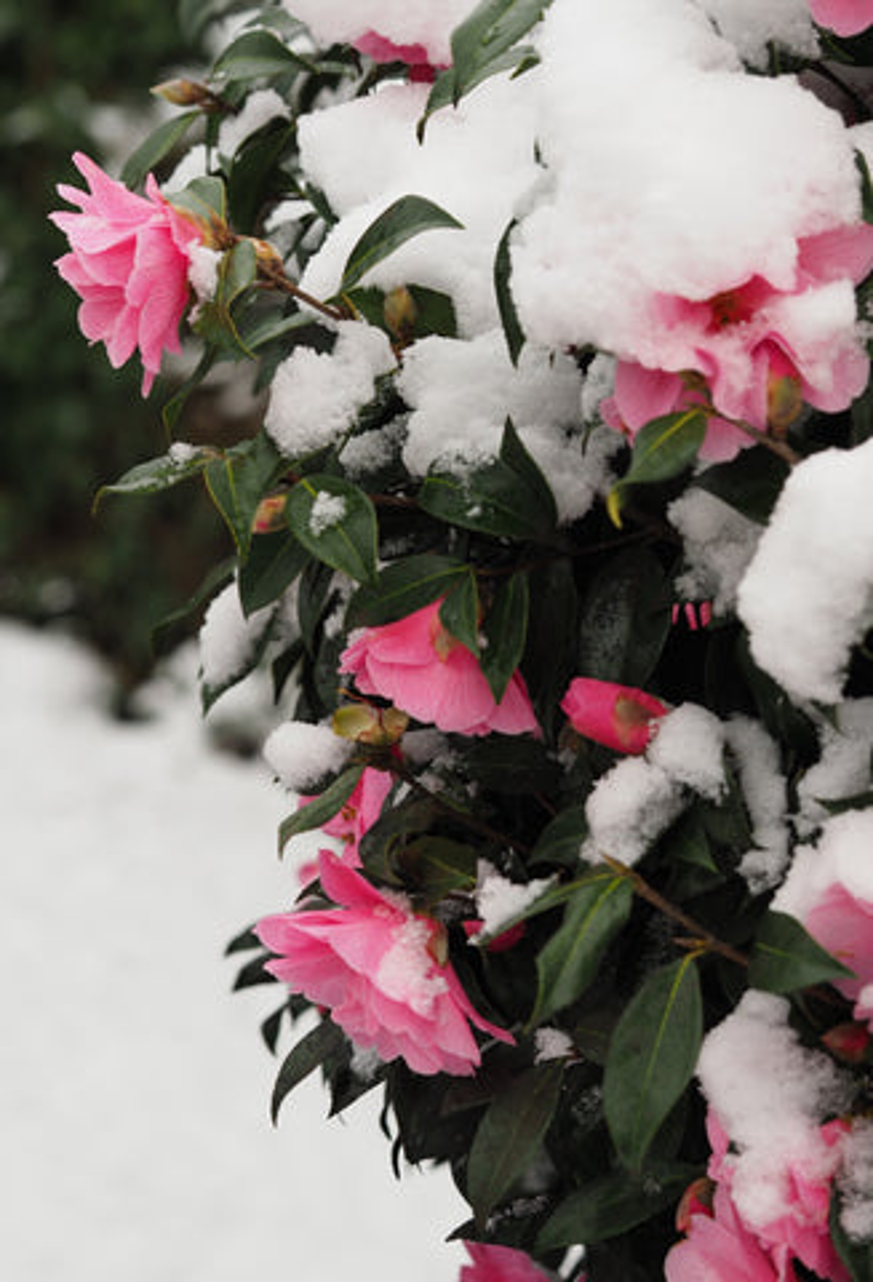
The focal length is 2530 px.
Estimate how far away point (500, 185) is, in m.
1.003
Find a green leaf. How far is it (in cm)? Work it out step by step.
Position in the image: (652, 1058)
Endpoints: (623, 1160), (684, 957)
Apparent size = √((684 - 623)² + (1160 - 957)²) = 212 px
Physical size ≈ 7.4 cm
Distance from the camera = focal length · physical size / apparent size = 2530 · 7.4 / 212 = 88.3 cm
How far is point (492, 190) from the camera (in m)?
1.002
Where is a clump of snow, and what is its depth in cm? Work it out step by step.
Position in the image: (770, 1104)
Endpoints: (754, 992), (783, 1213)
Apparent size = √((783 - 754)² + (1213 - 992)²) = 223 px
Physical size ≈ 8.0 cm
Distance from the camera = focal length · physical size / apparent size = 2530 · 8.0 / 223 = 90.8 cm
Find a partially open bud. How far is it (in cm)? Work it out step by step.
Position in the image: (612, 714)
Endpoints: (564, 695), (655, 727)
Apparent size = √((655 - 564)² + (727 - 695)²) = 96 px
Physical size ≈ 3.5 cm
Distance from the camera = focal length · physical size / apparent size = 2530 · 3.5 / 96 = 92.2 cm
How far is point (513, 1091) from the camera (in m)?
0.990
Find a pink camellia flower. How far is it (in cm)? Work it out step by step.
Position in the image: (377, 973)
Endpoints: (300, 909), (479, 1061)
Apparent size = √((479 - 300)² + (1061 - 909)²) = 235 px
Physical size ≈ 8.9 cm
Distance from the camera = focal length · physical size / apparent size = 2530 · 8.9 / 235 = 95.8 cm
